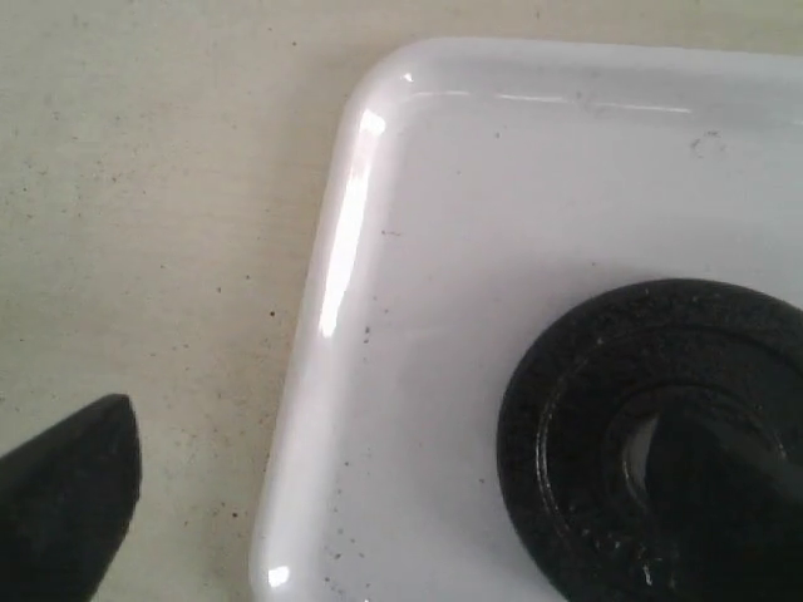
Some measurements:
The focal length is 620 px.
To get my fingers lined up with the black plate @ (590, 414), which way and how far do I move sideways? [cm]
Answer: 4.9 cm right
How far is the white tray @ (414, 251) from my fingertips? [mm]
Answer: 79 mm
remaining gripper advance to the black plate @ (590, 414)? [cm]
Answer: 3.2 cm
